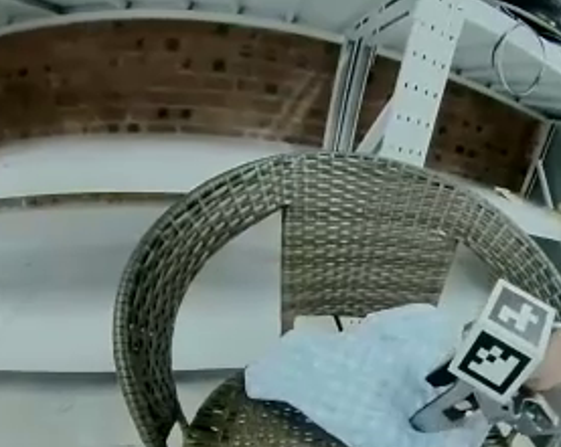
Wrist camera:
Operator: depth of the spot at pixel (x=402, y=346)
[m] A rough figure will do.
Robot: 0.38 metres
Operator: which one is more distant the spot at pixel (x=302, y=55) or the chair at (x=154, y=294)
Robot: The spot at pixel (x=302, y=55)
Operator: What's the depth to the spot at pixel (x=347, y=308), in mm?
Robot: 476 millimetres
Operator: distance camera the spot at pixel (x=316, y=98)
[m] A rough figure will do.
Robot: 1.16 metres
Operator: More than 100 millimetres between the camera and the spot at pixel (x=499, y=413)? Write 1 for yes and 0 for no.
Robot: 1
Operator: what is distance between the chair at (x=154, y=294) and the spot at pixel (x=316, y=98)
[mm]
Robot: 1022 millimetres
